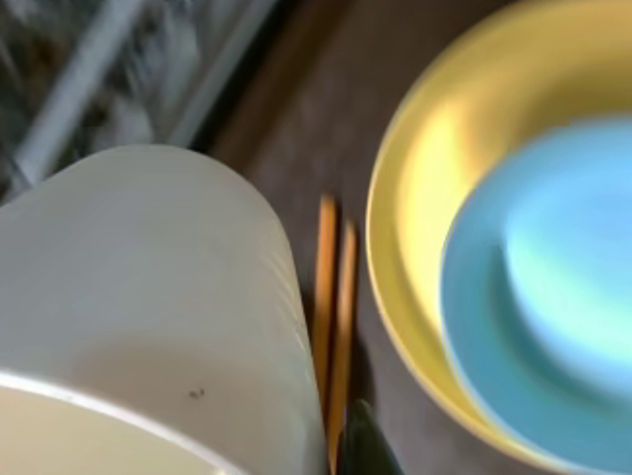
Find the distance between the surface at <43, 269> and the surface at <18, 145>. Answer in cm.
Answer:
It's about 31.2 centimetres.
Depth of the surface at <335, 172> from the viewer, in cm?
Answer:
I'd say 29.5 centimetres.
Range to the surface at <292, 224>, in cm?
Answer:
Approximately 30.0 centimetres.
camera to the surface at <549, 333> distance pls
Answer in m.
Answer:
0.258 metres, roughly.
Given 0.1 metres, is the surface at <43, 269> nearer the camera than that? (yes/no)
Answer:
Yes.
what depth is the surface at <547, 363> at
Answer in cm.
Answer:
Depth: 25.6 centimetres.
